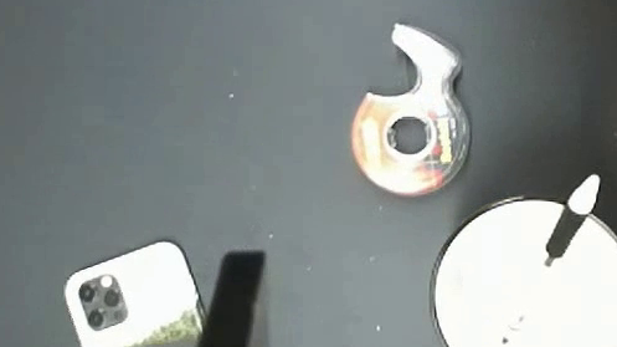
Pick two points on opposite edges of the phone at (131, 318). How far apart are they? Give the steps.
Real size ~ 7.7 cm
Edges: (78, 338), (198, 294)
Size in pixels = sqrt((198 - 78)**2 + (338 - 294)**2) = 128 px
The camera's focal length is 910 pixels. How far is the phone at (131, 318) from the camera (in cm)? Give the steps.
Depth = focal length * real size / size in pixels = 910 * 7.7 / 128 = 54.7 cm
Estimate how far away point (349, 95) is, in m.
0.528
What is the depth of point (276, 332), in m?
0.536
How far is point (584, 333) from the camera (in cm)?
43.1
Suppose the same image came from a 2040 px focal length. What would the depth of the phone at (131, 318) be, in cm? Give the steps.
Depth = focal length * real size / size in pixels = 2040 * 7.7 / 128 = 122.7 cm
